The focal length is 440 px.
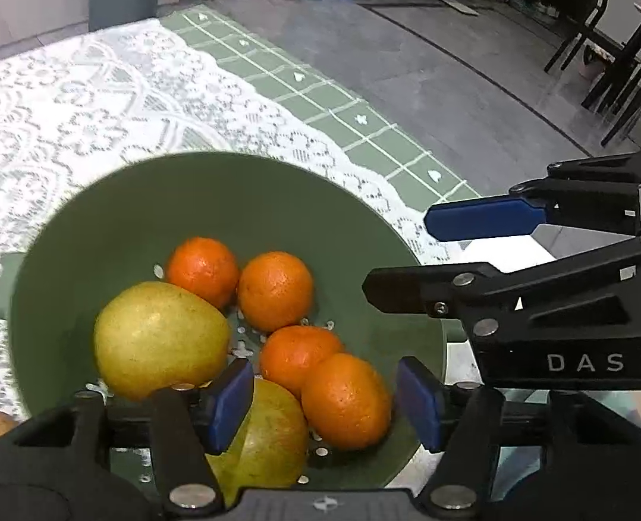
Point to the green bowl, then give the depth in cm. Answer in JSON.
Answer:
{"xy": [156, 221], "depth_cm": 23.5}

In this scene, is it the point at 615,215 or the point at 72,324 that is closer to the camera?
the point at 615,215

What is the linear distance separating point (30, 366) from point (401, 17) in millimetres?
2442

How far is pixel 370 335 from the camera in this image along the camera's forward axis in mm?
252

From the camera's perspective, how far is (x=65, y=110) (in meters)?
0.353

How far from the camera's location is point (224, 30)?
20.94 inches

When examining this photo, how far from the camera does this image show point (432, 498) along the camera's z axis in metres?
0.060

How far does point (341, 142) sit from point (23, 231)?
0.295m

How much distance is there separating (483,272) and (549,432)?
0.218 feet

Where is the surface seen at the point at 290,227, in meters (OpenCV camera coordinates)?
(-0.018, -0.020, 0.267)

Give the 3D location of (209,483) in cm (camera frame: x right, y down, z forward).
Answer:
(-1.8, 3.7, 6.5)

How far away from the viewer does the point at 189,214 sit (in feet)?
0.810

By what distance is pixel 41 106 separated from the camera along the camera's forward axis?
34.9cm

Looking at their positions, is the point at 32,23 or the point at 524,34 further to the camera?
the point at 524,34

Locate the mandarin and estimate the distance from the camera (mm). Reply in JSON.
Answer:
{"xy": [345, 401], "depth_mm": 182}

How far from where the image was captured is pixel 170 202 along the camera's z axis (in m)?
0.236

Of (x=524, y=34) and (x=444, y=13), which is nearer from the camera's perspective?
(x=444, y=13)

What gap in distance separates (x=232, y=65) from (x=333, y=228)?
315 mm

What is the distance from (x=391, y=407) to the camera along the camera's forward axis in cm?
20.4
